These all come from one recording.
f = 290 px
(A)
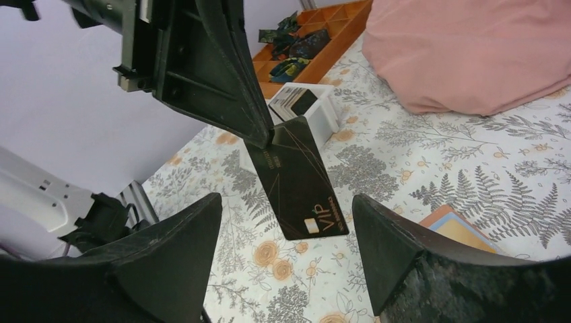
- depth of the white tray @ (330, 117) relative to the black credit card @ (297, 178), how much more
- ~11.8 inches
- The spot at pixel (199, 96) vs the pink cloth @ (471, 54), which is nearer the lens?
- The spot at pixel (199, 96)
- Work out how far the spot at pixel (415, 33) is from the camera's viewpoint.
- ~18.6 inches
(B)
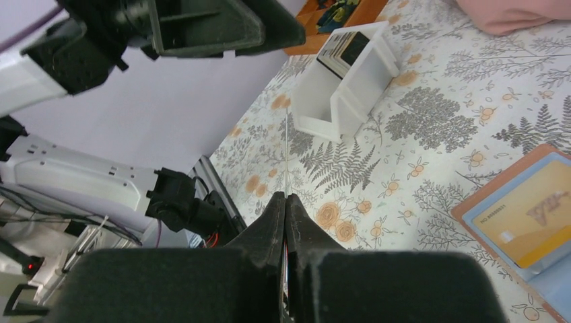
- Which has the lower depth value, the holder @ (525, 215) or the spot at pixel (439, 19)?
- The holder @ (525, 215)
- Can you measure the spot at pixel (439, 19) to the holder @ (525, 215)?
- ~13.8 inches
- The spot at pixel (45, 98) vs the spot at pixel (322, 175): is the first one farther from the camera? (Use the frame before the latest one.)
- Yes
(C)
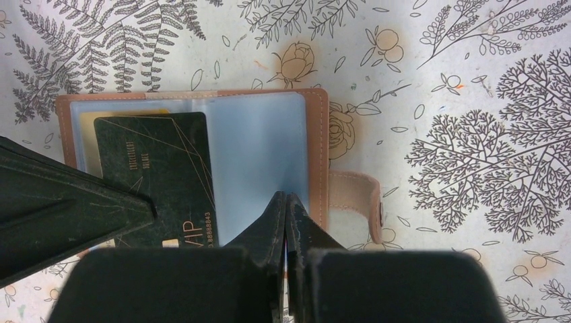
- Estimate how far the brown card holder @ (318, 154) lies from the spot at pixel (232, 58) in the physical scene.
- ~2.7 inches
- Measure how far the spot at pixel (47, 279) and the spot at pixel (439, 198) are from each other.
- ~10.2 inches
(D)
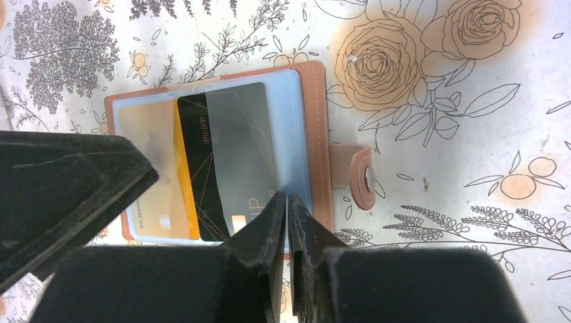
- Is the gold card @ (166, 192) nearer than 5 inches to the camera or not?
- No
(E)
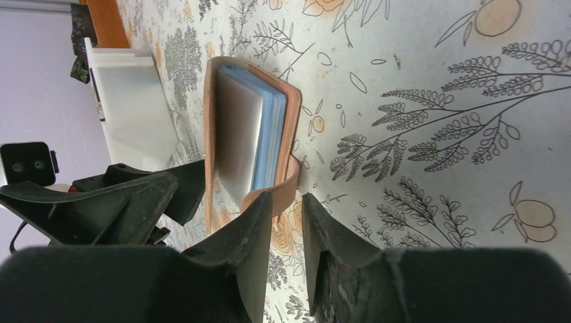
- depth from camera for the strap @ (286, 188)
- ~6.5 inches
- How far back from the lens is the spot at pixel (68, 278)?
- ~1.2 inches
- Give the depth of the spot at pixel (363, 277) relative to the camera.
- ~1.7 inches
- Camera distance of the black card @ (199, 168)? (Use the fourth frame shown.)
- ~6.7 inches
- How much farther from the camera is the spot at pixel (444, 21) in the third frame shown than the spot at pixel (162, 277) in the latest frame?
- 3.9 inches
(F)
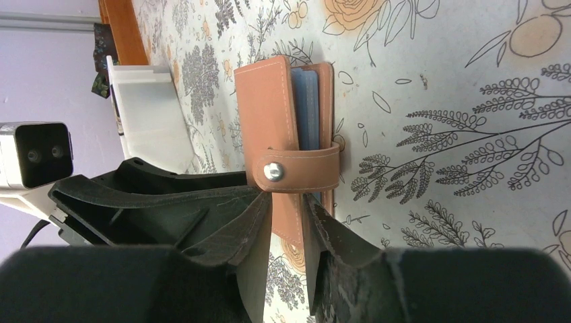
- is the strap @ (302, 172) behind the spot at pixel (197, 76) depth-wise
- No
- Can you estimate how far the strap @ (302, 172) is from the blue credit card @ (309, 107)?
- ~1.4 inches
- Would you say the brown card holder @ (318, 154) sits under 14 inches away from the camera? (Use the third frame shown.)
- Yes
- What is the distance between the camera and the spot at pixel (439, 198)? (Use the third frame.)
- ~5.7 inches
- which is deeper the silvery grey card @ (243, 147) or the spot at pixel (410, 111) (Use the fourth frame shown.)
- The silvery grey card @ (243, 147)
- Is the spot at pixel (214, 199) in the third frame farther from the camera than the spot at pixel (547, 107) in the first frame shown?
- No
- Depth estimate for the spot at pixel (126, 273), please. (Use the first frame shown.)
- ~2.5 inches
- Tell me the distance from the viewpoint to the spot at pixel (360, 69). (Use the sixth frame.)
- ~5.3 inches
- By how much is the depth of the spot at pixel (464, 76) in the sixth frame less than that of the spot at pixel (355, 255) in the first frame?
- 10.2 inches
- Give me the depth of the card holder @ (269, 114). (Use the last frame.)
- ~6.4 inches
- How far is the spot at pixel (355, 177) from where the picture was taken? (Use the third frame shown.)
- ~5.9 inches
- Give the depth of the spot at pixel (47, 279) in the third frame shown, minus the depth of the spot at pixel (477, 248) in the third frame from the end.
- 3.0 inches
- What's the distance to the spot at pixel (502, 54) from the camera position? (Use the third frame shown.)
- ~5.1 inches
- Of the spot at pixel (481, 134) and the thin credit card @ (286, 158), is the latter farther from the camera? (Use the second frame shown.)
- Yes
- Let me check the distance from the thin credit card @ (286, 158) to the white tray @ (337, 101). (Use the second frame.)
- ~7.0 inches
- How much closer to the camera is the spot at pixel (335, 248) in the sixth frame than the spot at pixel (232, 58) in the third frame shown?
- 3.0 inches
